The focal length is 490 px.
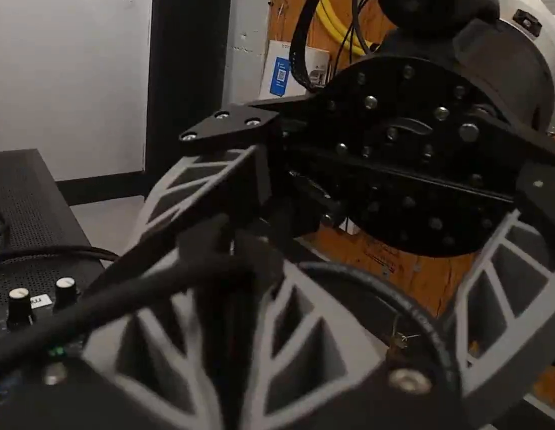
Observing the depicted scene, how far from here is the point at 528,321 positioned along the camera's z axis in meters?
0.104

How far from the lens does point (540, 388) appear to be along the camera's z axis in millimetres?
1032

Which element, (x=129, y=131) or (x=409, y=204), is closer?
(x=409, y=204)

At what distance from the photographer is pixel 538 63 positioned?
0.635 ft

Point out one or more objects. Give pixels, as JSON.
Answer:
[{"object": "aux cable", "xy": [10, 356]}]

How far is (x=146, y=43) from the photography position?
5.816ft

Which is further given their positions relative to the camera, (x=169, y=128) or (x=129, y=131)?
(x=129, y=131)

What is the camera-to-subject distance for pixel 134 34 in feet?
5.677

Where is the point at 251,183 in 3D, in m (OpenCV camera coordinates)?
(-0.008, -0.011, 0.173)

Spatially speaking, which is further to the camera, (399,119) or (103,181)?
(103,181)

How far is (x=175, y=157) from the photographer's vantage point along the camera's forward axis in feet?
5.809

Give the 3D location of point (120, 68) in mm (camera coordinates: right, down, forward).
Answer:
(-584, -541, 1747)

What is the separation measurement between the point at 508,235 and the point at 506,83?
71 mm

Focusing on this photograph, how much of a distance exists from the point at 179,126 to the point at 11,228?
1396 millimetres

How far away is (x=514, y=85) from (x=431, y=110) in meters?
0.037

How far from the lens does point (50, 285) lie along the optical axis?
32.3 cm

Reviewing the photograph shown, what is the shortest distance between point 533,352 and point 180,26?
1.672m

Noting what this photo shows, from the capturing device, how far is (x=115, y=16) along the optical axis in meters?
1.655
